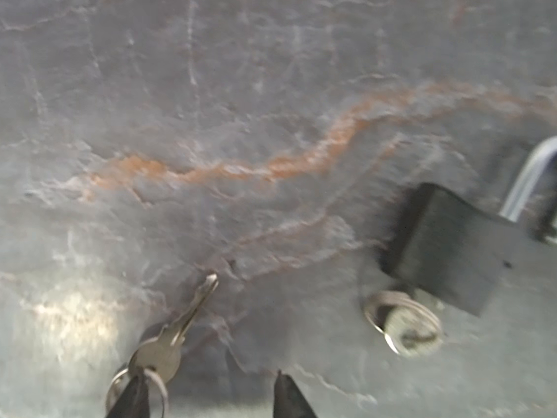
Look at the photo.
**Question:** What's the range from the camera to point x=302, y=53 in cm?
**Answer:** 10.2cm

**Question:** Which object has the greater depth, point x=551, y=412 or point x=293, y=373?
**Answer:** point x=551, y=412

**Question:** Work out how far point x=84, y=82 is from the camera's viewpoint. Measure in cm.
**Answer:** 8.7cm

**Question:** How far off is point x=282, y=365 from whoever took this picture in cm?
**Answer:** 11.3cm

